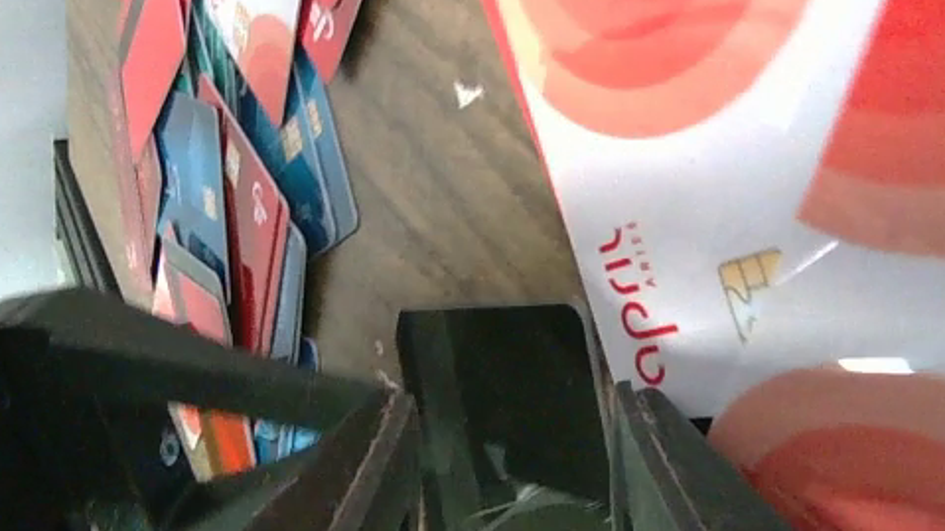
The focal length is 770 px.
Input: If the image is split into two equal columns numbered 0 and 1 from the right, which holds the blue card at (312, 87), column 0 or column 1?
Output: Column 1
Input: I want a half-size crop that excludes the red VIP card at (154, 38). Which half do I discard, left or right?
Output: Left
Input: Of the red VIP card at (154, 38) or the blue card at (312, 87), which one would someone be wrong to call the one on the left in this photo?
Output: The blue card
